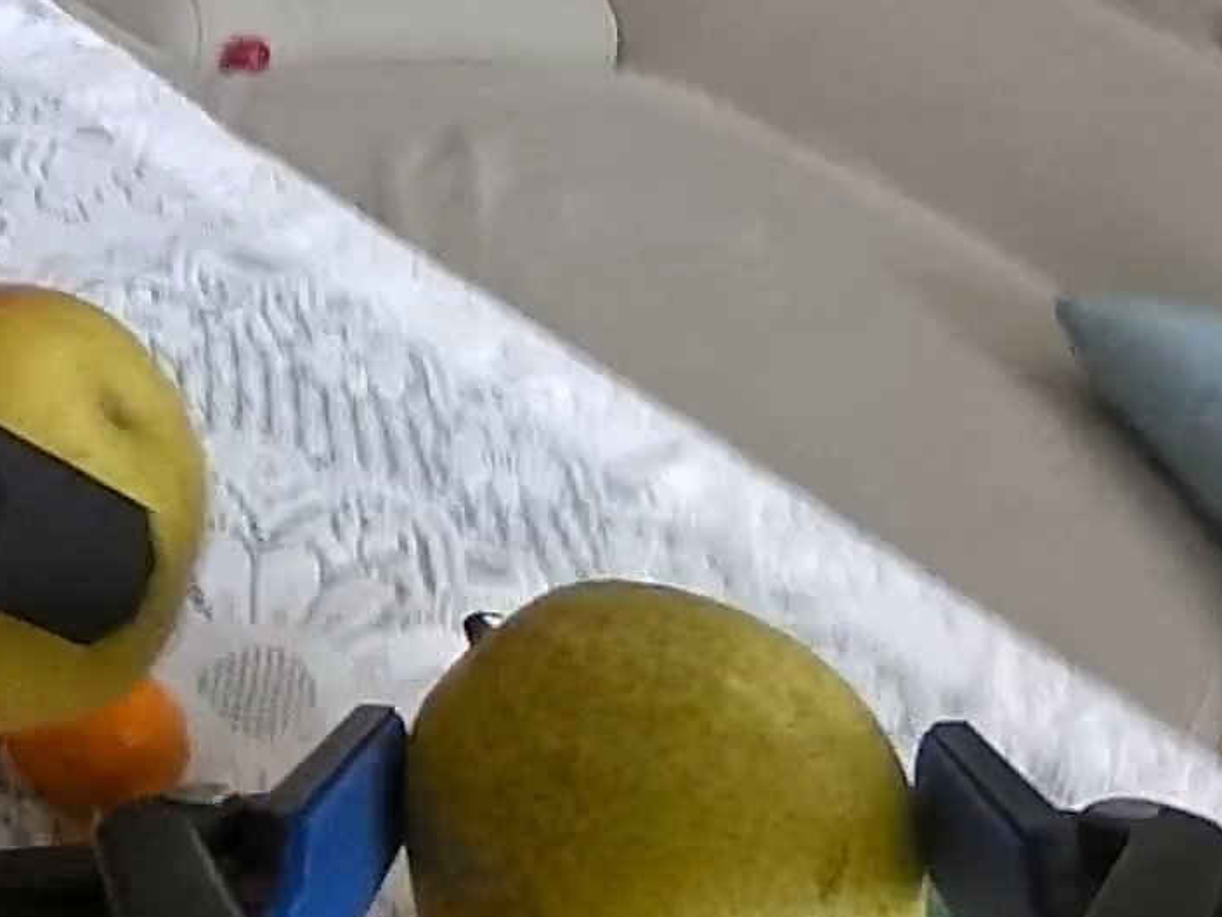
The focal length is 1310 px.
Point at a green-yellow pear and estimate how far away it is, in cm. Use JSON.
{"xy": [663, 827], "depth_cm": 11.8}
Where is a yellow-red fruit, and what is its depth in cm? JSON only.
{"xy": [30, 394], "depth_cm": 14.5}
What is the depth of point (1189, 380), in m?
0.73
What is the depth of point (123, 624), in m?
0.15
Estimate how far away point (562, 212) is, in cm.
74.5
